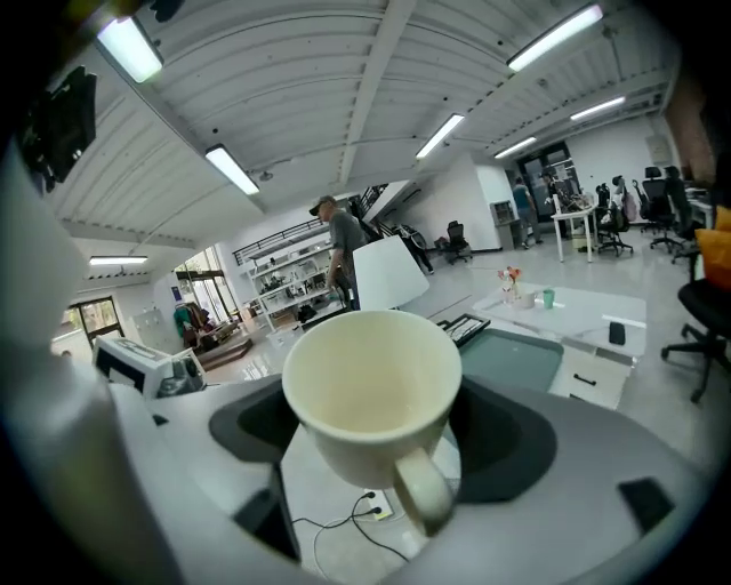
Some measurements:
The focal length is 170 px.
Distance of the tray at (509, 354) from the lens? Give it in m. Answer: 0.34
I'd like to know the distance between the tray at (509, 354) and the surface at (416, 305). Give it in m. Answer: 2.28
How far from the camera would you say the cup at (371, 389) is? Give it in m. Answer: 0.10
Guess how far the surface at (528, 256) is from the lens. Give it in m. Answer: 2.67
